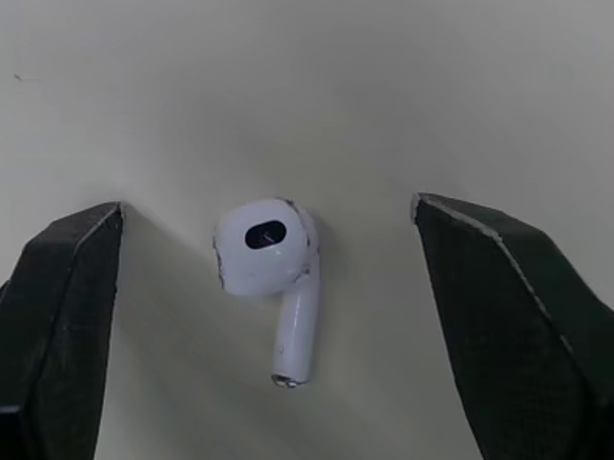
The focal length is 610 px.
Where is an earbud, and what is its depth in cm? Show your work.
Position in the image: (267, 245)
Opposite edges: (258, 202), (293, 388)
Size in pixels = √((293 − 258)² + (388 − 202)²) = 189 px
Real size ≈ 3.1 cm
Distance = focal length × real size ÷ size in pixels = 610 × 3.1 ÷ 189 = 10.0 cm
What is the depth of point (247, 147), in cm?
10.4
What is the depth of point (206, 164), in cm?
10.3
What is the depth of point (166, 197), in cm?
10.3
